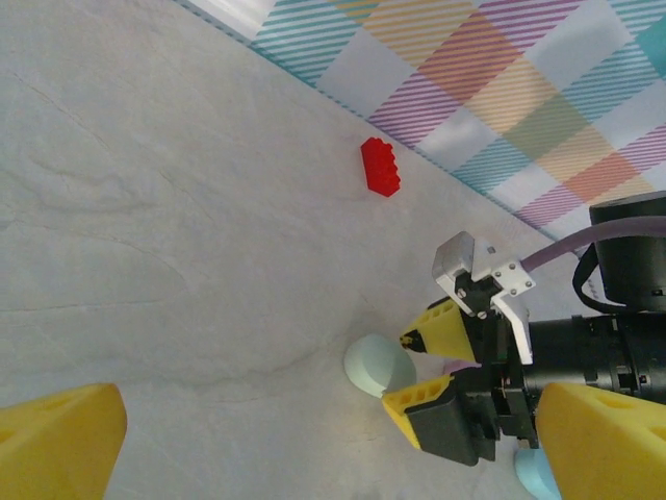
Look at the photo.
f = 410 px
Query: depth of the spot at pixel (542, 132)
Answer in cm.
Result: Around 57.7 cm.
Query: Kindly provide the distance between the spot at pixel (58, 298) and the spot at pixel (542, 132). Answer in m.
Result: Around 0.609 m.
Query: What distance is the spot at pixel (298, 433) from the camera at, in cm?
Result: Around 26.5 cm.
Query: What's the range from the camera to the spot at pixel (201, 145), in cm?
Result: Around 32.7 cm.
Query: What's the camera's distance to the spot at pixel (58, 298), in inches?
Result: Around 8.5 in.
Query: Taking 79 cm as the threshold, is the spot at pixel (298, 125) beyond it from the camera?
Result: No.
